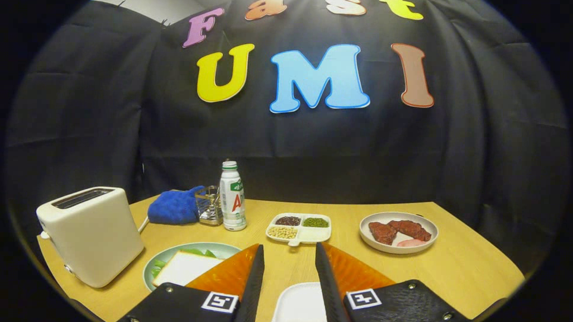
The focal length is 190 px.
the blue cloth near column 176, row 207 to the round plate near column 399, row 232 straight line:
641 mm
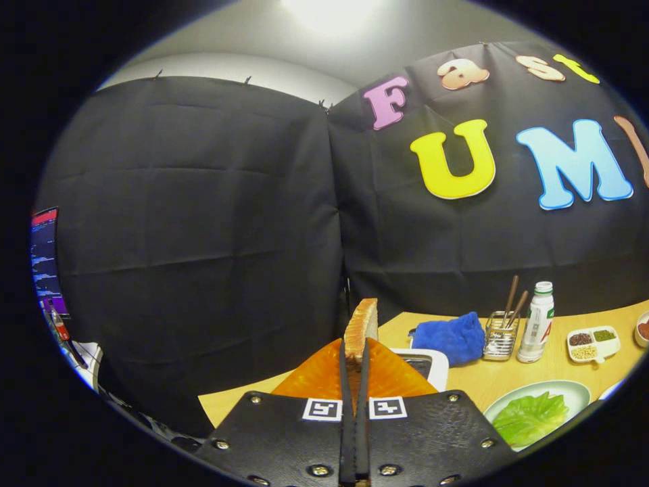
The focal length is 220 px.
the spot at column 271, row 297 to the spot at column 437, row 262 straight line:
621 mm
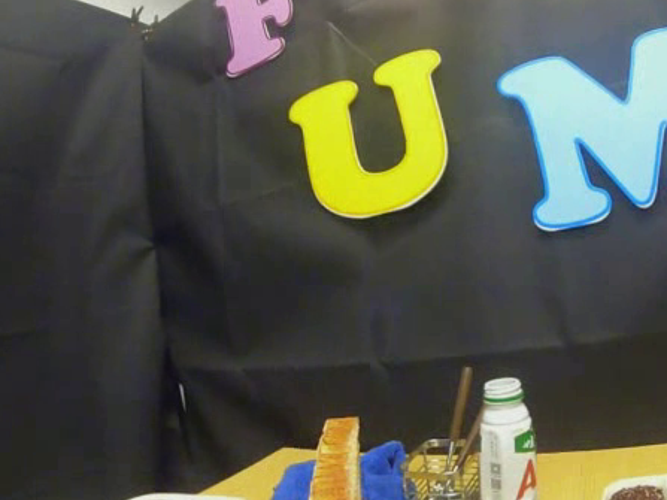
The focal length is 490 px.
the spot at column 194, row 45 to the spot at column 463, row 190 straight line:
800 mm
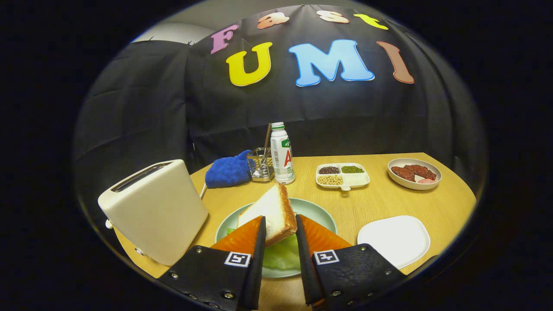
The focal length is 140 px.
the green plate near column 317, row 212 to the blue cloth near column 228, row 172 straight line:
345 mm
